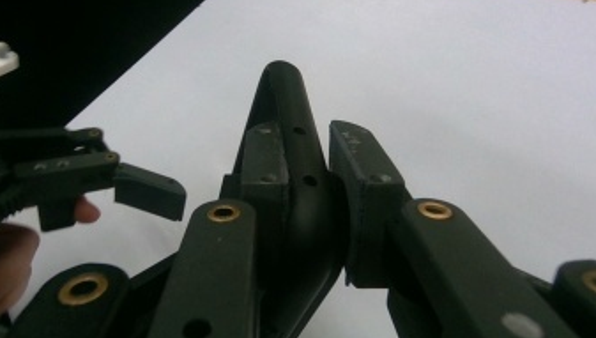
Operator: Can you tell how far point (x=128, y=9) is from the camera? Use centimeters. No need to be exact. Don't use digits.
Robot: eighty-eight centimetres
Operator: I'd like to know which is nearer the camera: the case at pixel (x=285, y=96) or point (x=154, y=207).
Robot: the case at pixel (x=285, y=96)
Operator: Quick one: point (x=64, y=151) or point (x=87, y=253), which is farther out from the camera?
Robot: point (x=87, y=253)
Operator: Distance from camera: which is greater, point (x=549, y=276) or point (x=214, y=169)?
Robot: point (x=214, y=169)
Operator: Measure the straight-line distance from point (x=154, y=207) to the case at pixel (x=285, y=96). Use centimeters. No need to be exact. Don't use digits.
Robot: twelve centimetres
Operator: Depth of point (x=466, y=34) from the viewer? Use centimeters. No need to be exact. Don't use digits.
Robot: thirty-two centimetres
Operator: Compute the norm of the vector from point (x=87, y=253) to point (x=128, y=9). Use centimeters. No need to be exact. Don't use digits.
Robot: seventy-four centimetres
